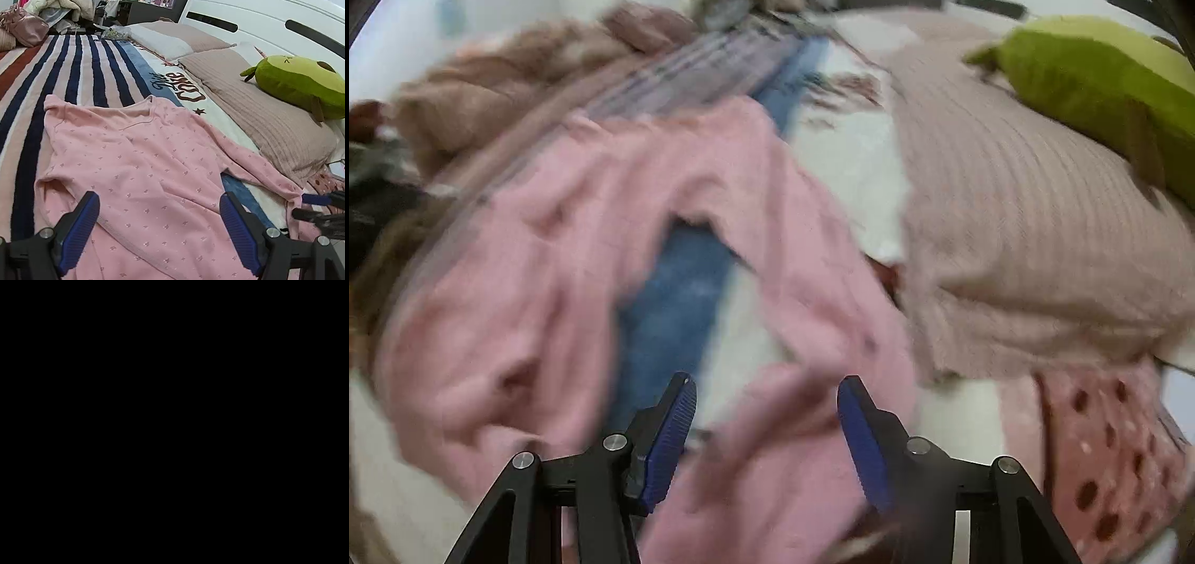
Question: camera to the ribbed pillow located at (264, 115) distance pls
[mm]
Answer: Approximately 449 mm

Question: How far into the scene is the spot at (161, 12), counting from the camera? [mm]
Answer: Approximately 1244 mm

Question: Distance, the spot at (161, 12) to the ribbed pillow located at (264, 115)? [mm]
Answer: Approximately 1253 mm

